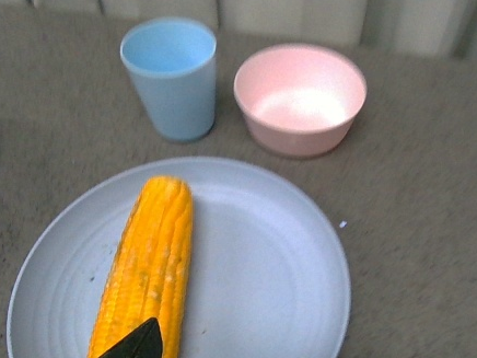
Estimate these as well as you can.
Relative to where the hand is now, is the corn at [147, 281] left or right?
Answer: Left.
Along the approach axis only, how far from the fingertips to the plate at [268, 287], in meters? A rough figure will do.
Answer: 0.18 meters.
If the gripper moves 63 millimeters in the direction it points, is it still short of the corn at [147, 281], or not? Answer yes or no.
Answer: Yes.
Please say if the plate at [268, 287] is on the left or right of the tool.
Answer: Left.
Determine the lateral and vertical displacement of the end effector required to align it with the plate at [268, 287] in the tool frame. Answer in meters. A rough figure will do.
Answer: 0.03 meters to the left, 0.13 meters down.
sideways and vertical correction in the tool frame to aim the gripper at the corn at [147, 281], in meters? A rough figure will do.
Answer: 0.10 meters to the left, 0.09 meters down.
